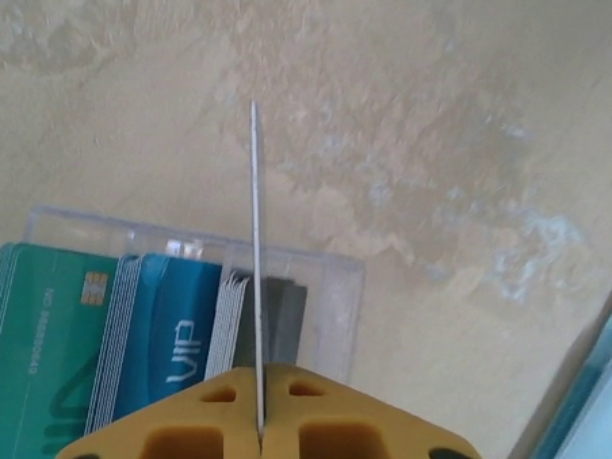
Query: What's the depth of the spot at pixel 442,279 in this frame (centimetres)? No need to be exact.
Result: 23 centimetres
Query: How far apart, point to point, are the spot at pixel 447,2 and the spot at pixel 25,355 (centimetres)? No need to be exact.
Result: 22 centimetres
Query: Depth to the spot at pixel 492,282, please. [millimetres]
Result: 228 millimetres
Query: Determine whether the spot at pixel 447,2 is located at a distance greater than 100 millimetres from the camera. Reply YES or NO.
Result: YES
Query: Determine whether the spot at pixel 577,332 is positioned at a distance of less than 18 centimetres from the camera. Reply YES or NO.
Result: NO
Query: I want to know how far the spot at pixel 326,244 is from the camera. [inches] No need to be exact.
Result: 9 inches
